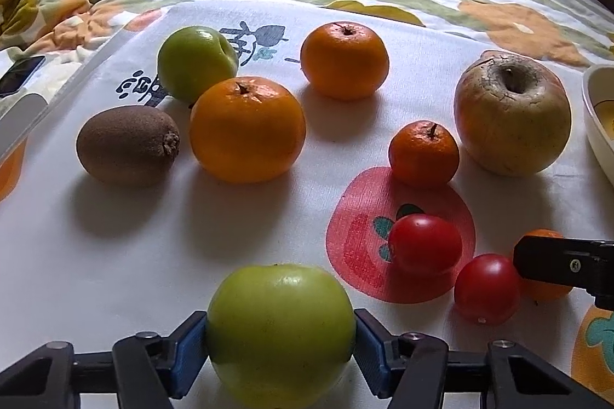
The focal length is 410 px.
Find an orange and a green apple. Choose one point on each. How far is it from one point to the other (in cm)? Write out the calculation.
Orange: pixel (247, 132), depth: about 19.2 cm
Green apple: pixel (280, 325), depth: about 12.0 cm
Difference in the image plane: about 7.6 cm
Depth difference = 19.2 - 12.0 = 7.2 cm
Total distance = sqrt(difference in the image plane^2 + depth difference^2) = sqrt(7.6^2 + 7.2^2) = 10.5 cm
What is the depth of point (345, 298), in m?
0.133
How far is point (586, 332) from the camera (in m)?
0.161
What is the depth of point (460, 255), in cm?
17.8
